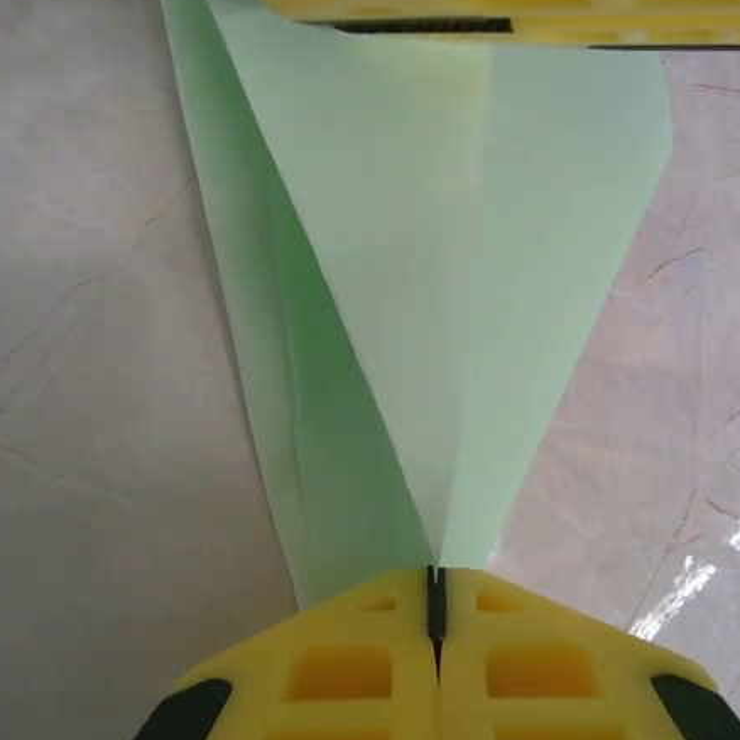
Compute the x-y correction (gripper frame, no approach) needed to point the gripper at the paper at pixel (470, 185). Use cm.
right by 0.5, then up by 5.0
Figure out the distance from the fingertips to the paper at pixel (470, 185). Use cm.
6.5
